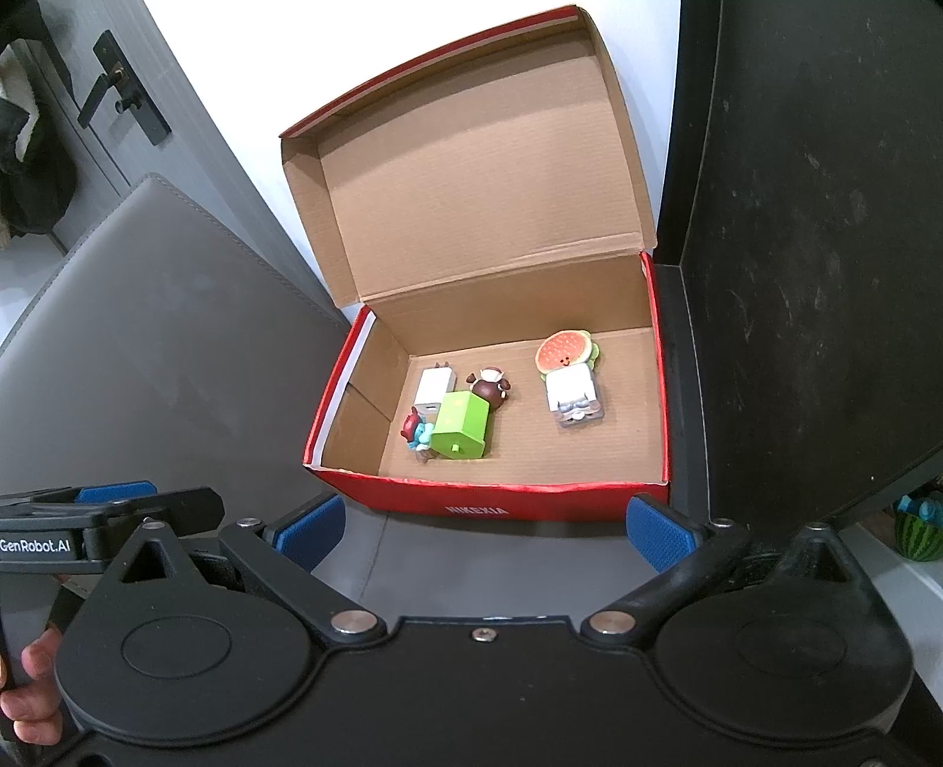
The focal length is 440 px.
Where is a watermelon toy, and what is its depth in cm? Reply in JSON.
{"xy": [567, 347], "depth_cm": 43.2}
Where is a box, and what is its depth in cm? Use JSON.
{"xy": [470, 195], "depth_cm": 38.8}
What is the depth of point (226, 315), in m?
0.393
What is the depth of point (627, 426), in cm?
40.0
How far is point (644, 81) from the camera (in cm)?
30.3
